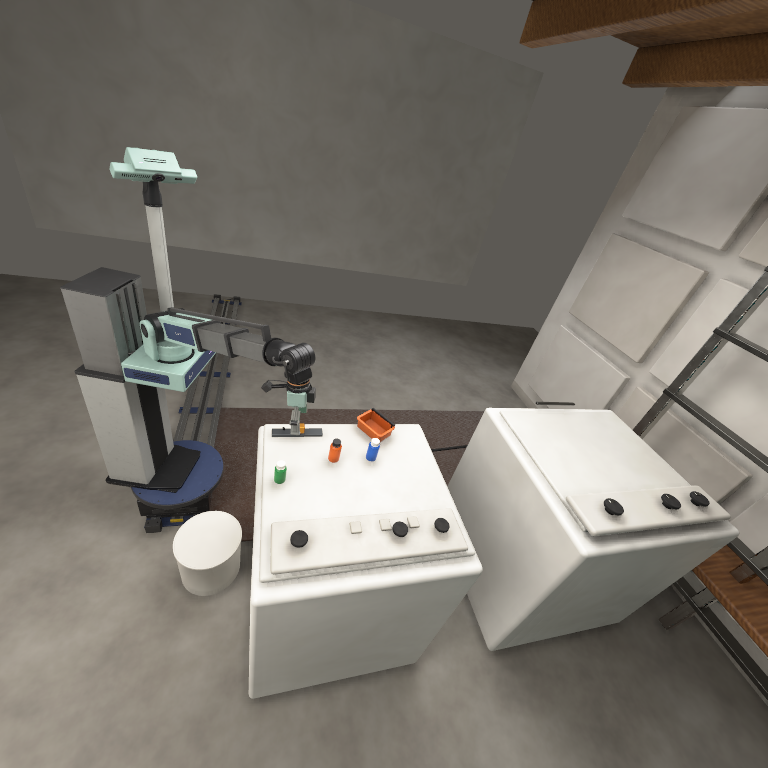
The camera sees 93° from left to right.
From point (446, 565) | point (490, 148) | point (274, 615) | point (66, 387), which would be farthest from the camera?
point (490, 148)

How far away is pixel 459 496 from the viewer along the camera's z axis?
6.854 feet

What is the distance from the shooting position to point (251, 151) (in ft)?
14.776

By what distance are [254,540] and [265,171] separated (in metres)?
4.899

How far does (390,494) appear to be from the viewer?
1.334 metres

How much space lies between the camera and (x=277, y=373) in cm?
319.6

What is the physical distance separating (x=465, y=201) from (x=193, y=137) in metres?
3.659

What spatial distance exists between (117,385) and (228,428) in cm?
112.1

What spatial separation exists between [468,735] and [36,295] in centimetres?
457.7

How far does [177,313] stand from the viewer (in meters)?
1.429

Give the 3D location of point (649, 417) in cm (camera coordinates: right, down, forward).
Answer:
(160.2, 20.2, 220.2)

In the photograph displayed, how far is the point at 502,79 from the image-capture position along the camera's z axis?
4644 mm

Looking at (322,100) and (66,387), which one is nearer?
(66,387)

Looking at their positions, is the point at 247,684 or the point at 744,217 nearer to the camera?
the point at 247,684

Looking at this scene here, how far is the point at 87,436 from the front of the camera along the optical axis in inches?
89.20

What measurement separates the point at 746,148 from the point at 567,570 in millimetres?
2441

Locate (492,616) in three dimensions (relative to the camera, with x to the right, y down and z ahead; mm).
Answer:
(523, 1121, 1760)

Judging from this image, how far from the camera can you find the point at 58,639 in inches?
58.14

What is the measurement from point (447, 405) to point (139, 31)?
4863mm

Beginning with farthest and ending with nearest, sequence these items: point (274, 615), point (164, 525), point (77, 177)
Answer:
point (77, 177), point (164, 525), point (274, 615)

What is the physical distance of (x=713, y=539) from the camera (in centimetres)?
149.5

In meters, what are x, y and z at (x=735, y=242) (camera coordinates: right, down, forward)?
(1.989, -0.801, 2.066)

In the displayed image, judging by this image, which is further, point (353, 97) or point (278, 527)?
point (353, 97)
